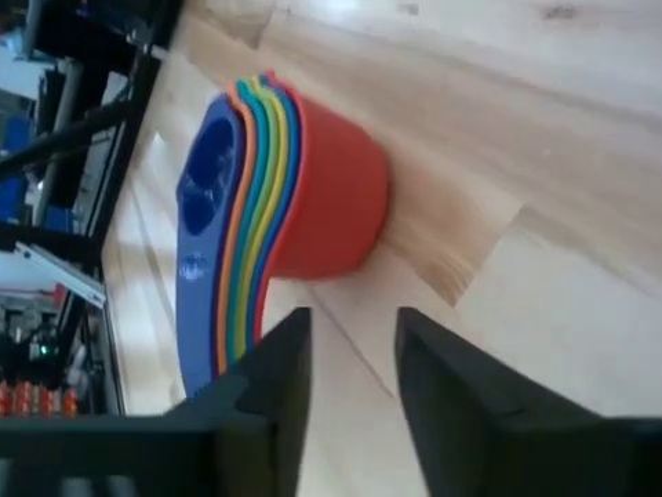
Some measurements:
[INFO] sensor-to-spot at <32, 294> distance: 477.1 centimetres
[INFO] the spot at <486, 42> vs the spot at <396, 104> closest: The spot at <486, 42>
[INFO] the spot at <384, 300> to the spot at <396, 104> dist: 9.0 centimetres
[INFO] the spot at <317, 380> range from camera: 21.4 centimetres
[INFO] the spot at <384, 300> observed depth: 19.0 centimetres
